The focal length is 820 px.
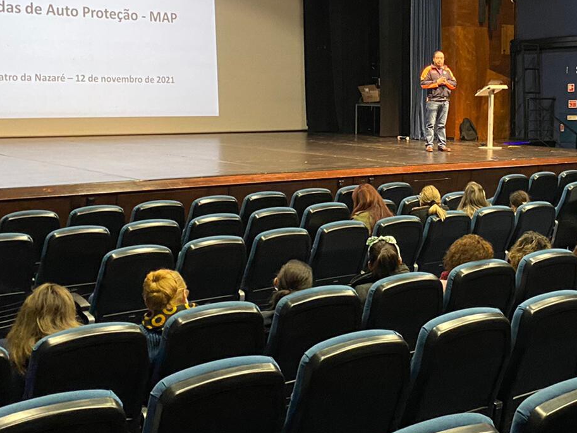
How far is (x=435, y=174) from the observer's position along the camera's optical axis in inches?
342

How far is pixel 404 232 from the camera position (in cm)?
506

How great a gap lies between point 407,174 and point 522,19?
283 inches

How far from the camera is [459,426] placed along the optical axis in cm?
155

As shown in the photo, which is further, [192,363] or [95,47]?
[95,47]

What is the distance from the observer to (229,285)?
4.62 meters

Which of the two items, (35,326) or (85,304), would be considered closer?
(35,326)

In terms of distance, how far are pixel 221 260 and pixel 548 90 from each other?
10.9 metres

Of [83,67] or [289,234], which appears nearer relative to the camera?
[289,234]

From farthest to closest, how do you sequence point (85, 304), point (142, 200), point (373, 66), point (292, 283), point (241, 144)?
point (373, 66) > point (241, 144) > point (142, 200) > point (85, 304) > point (292, 283)

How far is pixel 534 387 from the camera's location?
9.35 ft

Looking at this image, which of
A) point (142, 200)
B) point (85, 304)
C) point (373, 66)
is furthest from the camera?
point (373, 66)

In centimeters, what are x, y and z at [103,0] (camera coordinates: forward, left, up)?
(1196, 264, 311)

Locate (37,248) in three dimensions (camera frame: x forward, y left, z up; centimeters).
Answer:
(580, 167, -20)

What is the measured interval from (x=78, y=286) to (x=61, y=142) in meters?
7.06

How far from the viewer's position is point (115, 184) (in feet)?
22.8

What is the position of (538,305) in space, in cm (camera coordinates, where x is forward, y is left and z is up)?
(266, -83, -30)

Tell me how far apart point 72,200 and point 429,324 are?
4.89 meters

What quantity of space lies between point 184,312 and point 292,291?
2.85 ft

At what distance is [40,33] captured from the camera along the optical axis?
11.6 m

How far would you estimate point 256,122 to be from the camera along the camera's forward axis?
14.4 m

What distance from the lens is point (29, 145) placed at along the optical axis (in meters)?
11.2

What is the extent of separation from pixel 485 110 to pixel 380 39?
7.51ft
